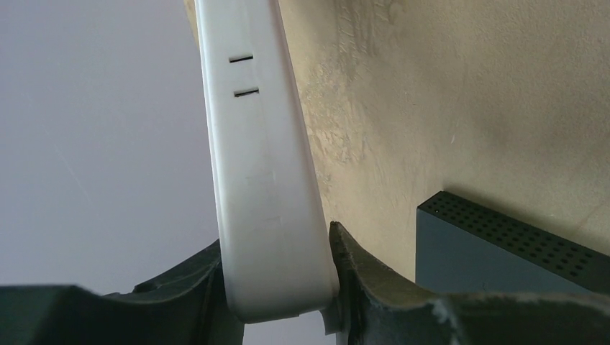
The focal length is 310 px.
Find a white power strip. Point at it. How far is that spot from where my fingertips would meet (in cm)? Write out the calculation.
Where the fingertips would meet: pixel (293, 226), depth ≈ 14.8 cm
White power strip: pixel (278, 266), depth ≈ 8.7 cm
Forward = object depth − fingertip depth = 8.7 − 14.8 = -6.1 cm
Right of the fingertips ≈ -0.1 cm
Down from the fingertips ≈ 0.2 cm
Straight-line distance = √(forward² + right² + down²) = √((-6.1)² + (-0.1)² + 0.2²) = 6.1 cm
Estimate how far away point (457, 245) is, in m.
0.169
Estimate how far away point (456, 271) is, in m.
0.177
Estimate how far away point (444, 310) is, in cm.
3.7
